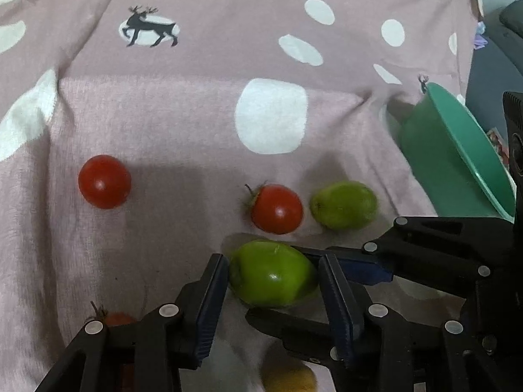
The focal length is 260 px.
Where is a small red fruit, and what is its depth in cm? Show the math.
Position in the image: (276, 206)
Edge pixels: (251, 210), (302, 207)
Size in the image = √((302 - 251)² + (210 - 207)²) = 51 px
Physical size ≈ 3.0 cm
Distance = focal length × physical size / size in the image = 260 × 3.0 / 51 = 15.3 cm
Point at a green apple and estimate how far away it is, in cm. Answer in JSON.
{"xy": [271, 274], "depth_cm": 10.7}
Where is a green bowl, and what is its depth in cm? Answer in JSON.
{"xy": [451, 156], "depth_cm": 20.8}
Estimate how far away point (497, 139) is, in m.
0.53
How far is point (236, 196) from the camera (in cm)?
16.4
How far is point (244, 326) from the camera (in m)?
0.12
